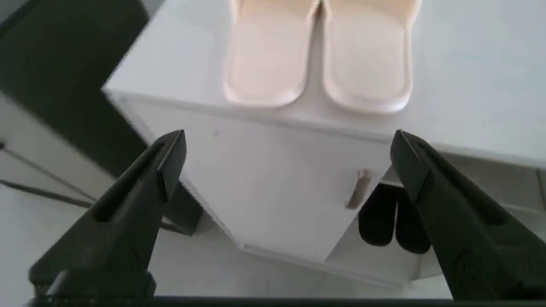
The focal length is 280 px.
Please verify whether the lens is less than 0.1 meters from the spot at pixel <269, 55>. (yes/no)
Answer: no
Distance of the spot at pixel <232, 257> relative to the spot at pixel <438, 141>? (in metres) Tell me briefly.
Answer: 0.893 meters or so.
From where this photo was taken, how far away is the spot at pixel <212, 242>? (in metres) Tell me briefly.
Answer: That's 1.037 meters.
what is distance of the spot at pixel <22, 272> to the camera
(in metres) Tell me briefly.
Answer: Depth: 1.080 meters.
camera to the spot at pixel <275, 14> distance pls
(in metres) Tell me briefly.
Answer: Its depth is about 0.315 meters.
